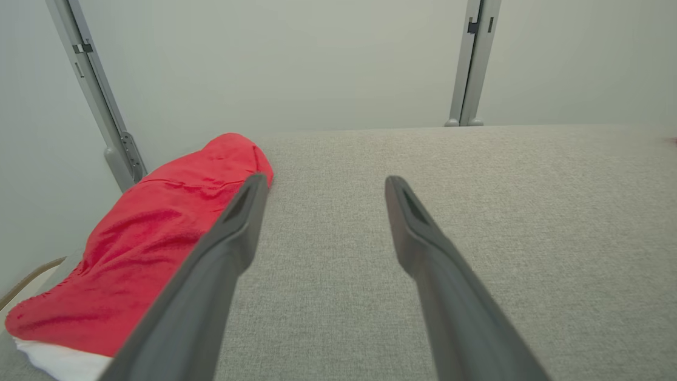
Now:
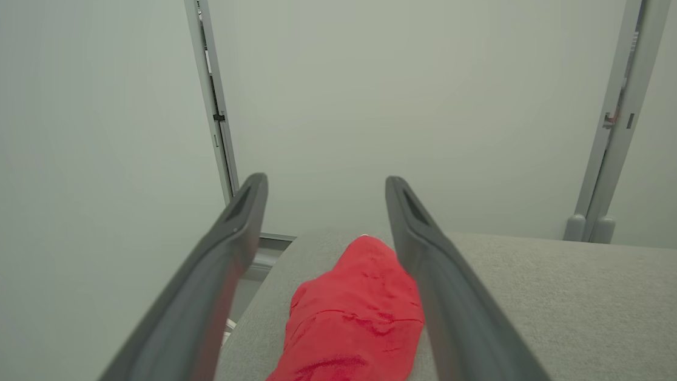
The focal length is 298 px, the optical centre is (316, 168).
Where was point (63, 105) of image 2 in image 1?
out of view
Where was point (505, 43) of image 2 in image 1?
out of view
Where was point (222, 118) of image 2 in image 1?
[88, 47]
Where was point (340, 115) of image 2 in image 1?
[222, 34]
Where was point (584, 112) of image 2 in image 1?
[451, 18]
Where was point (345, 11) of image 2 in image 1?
out of view
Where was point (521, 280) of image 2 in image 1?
[367, 152]
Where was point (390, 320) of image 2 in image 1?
[221, 185]
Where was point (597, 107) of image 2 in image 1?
[462, 13]
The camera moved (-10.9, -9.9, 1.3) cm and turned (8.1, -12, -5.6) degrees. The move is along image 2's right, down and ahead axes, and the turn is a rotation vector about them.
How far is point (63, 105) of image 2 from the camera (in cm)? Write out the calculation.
Match in image 1: out of view, so can't triangulate
Depth by eye ≈ 42.8 cm
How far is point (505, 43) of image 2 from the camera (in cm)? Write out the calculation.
Match in image 1: out of view, so can't triangulate
Depth by eye ≈ 64.9 cm
